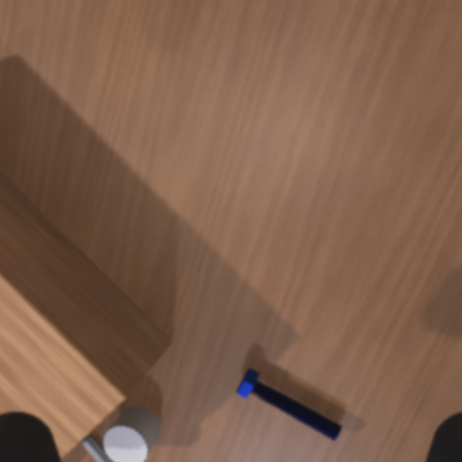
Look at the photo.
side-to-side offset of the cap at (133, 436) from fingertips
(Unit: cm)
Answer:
left 3.7 cm
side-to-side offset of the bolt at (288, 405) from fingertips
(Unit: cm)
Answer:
right 1.5 cm
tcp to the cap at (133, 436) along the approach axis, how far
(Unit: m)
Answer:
0.045 m
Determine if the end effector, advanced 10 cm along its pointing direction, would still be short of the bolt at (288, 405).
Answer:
no
